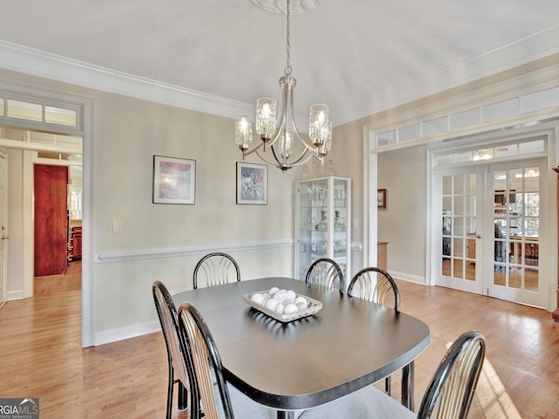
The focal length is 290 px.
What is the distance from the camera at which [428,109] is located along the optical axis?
2.91 m

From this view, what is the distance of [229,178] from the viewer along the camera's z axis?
3.69 m

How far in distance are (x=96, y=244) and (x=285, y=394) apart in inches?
104

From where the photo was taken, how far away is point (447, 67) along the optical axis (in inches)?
104

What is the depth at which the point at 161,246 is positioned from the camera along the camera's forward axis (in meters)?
3.24

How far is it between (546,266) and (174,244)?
4.85 m

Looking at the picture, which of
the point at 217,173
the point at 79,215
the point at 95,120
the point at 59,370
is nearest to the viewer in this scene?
the point at 59,370

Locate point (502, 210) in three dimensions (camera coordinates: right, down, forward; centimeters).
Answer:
(342, 2, 433)

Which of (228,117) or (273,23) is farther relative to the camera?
(228,117)

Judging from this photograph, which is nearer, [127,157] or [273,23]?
[273,23]

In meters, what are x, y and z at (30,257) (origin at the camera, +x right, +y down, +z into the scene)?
(-3.69, 0.71, 4.49)

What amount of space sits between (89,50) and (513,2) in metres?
3.20

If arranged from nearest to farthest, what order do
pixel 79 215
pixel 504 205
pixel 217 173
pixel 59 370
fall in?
pixel 59 370 → pixel 217 173 → pixel 504 205 → pixel 79 215

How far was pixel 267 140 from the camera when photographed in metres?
1.91

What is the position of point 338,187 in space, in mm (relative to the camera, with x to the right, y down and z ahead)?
(776, -291, 3813)

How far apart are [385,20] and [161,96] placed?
2.35 meters

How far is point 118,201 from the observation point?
3.01 metres

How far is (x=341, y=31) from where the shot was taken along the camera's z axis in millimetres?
2156

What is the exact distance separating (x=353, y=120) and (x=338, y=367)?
3.27 metres

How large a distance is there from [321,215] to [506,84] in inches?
93.2

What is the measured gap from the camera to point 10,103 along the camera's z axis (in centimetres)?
267

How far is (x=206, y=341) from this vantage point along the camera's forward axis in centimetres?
105

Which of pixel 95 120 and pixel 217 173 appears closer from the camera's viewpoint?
pixel 95 120
